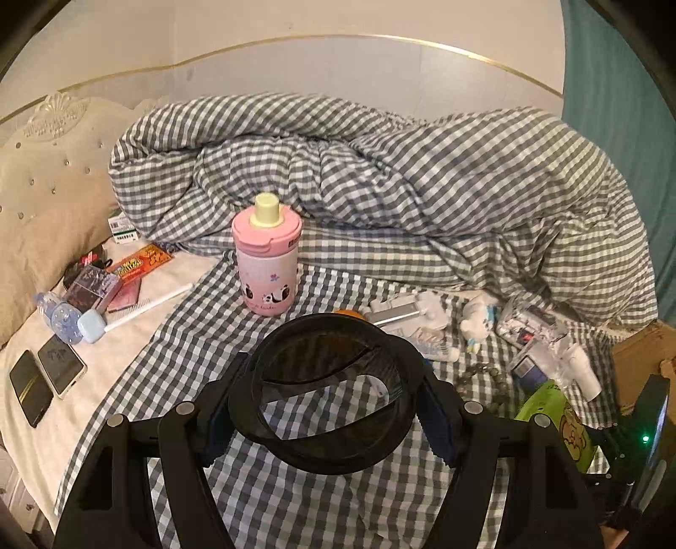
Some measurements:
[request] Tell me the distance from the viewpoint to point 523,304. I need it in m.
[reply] 0.312 m
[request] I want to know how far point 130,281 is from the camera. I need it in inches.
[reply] 15.1 in
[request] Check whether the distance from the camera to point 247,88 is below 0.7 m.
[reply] No
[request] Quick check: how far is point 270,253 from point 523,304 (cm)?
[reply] 36.5 cm
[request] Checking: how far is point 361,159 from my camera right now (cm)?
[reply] 35.4 cm
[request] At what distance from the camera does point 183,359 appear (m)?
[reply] 0.279 m
